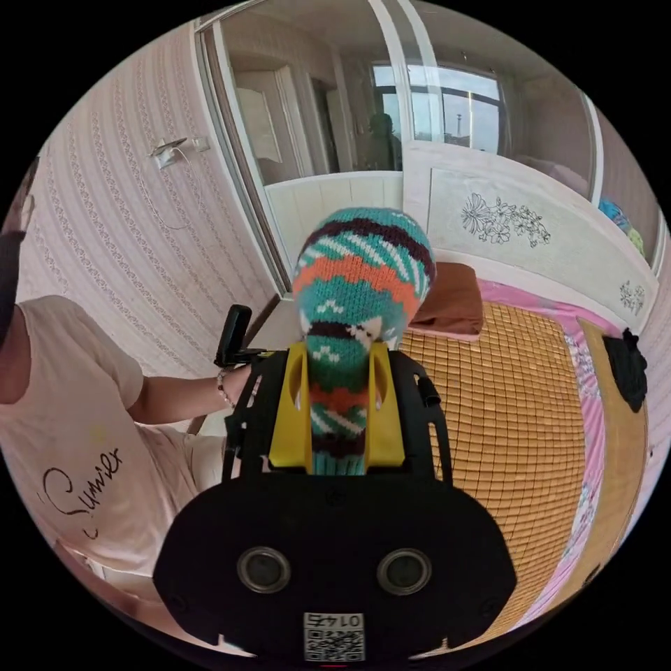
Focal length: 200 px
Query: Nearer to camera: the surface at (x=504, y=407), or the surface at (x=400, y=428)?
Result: surface at (x=400, y=428)
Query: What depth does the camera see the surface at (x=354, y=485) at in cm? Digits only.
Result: 4.6
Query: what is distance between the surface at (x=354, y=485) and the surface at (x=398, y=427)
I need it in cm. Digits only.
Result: 3.0
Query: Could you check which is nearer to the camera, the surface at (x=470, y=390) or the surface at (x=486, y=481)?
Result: surface at (x=486, y=481)
